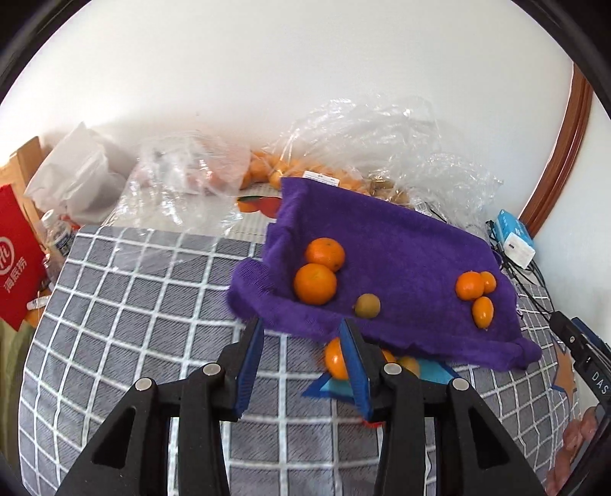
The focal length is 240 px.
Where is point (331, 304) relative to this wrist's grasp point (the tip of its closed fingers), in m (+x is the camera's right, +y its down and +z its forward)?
(0.029, 0.004, 0.097)

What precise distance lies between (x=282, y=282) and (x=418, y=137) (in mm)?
367

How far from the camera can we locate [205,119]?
1.166 ft

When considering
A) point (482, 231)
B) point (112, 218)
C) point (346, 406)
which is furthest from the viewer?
point (482, 231)

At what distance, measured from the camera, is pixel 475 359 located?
19.4 cm

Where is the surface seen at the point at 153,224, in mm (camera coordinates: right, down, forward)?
(-182, -49, 243)

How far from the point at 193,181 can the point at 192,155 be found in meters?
0.045

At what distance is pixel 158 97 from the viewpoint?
30.7 centimetres

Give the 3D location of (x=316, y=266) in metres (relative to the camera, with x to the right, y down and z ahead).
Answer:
(0.013, 0.001, 0.220)

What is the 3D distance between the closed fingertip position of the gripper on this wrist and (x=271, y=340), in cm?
8.0

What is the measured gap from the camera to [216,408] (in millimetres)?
62

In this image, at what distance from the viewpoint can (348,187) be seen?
0.340 m

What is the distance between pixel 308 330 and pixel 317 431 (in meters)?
0.087

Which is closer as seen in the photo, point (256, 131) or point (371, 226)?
point (371, 226)

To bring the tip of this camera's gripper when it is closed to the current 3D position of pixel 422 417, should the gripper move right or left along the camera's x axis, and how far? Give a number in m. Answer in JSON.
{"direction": "right", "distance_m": 0.035}

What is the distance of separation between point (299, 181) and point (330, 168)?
72 millimetres

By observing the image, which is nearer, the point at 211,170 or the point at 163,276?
the point at 163,276

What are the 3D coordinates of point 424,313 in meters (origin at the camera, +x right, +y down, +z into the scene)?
(0.139, 0.056, 0.237)

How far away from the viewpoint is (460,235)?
12.51 inches

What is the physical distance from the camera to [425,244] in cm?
32.2

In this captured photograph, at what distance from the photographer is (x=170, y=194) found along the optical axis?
0.254 meters

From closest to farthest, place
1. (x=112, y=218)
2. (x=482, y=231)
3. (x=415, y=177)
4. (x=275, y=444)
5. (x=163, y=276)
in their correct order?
1. (x=275, y=444)
2. (x=163, y=276)
3. (x=112, y=218)
4. (x=415, y=177)
5. (x=482, y=231)

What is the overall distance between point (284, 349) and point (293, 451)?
0.295 ft

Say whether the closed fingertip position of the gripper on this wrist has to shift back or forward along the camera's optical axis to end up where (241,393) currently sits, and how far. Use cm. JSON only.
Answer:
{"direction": "back", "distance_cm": 6.1}

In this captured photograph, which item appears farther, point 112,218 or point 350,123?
point 350,123

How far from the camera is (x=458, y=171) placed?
331 millimetres

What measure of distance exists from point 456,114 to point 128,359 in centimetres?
62.0
